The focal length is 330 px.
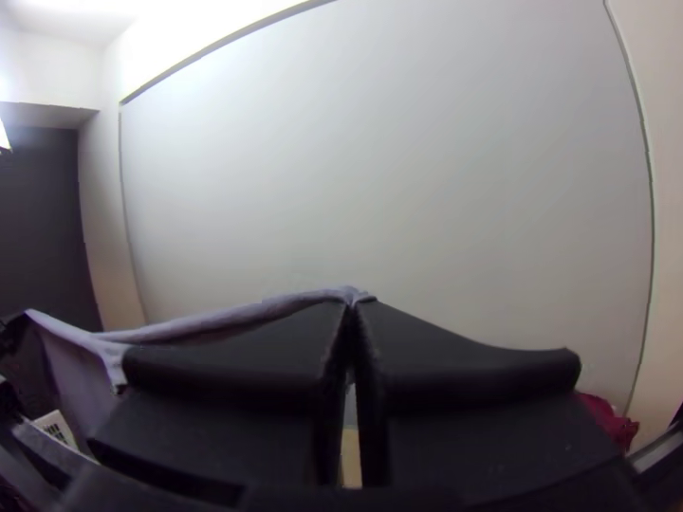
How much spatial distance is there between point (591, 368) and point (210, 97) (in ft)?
4.711

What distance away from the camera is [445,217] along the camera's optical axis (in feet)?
2.456

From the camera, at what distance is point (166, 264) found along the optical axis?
3.723 feet

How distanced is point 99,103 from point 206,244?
3.433 feet

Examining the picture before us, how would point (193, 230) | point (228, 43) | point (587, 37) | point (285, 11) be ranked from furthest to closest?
point (193, 230)
point (228, 43)
point (285, 11)
point (587, 37)

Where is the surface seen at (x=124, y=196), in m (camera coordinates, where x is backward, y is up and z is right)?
(-1.174, 0.227, -0.947)

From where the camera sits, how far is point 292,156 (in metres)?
0.852

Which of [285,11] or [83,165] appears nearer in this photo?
[285,11]

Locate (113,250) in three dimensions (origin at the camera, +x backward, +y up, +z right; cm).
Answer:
(-128.7, -1.0, -109.4)

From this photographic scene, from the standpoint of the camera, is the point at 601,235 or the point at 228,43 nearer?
the point at 601,235

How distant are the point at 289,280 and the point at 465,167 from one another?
57.0 centimetres

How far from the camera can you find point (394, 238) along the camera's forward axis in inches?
31.66

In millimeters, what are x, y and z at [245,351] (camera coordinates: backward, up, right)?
(-50, -16, -16)

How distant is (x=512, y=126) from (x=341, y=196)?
18.24 inches

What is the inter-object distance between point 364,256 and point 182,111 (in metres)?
0.805

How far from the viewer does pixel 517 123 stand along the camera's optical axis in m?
0.633

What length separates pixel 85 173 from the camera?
1.295 metres

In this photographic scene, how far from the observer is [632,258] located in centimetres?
59.2

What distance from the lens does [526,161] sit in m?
0.647

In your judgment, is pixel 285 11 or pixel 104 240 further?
pixel 104 240

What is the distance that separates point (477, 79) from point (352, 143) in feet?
1.166

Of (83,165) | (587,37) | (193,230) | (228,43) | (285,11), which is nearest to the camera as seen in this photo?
(587,37)

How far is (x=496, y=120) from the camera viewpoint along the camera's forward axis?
649 millimetres
